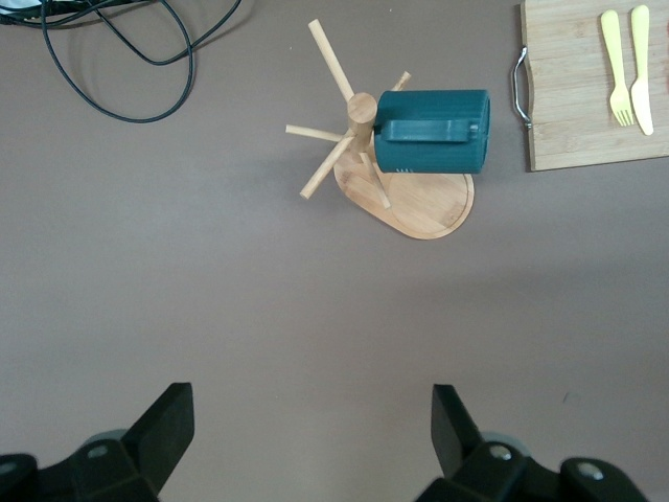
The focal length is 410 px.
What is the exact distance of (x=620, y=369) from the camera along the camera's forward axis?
629 millimetres

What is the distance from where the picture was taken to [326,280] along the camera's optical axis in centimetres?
63.5

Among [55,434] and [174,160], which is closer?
[174,160]

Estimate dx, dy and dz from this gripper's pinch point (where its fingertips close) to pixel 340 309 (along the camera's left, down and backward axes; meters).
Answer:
(-0.014, 0.022, -0.475)

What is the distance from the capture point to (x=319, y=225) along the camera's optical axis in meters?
0.627

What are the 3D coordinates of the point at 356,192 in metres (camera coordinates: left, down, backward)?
(-0.029, -0.094, -0.608)

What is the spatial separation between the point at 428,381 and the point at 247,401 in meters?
0.296

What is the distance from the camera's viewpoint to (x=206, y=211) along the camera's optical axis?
63.2 centimetres

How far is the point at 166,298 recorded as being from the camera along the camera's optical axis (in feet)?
2.131

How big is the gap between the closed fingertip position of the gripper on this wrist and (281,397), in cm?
53.0

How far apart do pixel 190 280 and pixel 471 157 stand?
47.2cm

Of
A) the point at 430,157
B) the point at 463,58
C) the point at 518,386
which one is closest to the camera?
the point at 430,157

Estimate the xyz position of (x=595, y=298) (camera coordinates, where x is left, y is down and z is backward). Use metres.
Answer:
(-0.397, 0.066, -0.619)

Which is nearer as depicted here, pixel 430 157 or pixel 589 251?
pixel 430 157

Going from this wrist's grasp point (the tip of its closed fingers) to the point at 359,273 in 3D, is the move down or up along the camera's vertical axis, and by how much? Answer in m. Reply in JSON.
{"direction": "up", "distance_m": 0.034}

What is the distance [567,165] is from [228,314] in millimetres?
560

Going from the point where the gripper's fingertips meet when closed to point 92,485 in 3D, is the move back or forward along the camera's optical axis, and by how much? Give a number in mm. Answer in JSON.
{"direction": "back", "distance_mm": 71}

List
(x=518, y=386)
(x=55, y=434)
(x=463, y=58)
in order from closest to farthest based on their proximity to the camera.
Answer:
(x=463, y=58) → (x=518, y=386) → (x=55, y=434)

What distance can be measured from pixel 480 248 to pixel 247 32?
47.8 cm

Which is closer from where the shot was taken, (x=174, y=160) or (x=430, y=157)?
(x=430, y=157)

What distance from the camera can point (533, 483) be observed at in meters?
0.099

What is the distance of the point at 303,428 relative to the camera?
0.664 metres

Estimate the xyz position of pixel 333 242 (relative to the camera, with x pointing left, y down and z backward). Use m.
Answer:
(0.006, -0.021, -0.628)

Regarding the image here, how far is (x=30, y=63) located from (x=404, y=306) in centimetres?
68.7

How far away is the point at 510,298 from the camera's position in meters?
0.625

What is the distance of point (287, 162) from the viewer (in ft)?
2.030

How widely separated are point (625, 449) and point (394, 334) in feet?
1.359
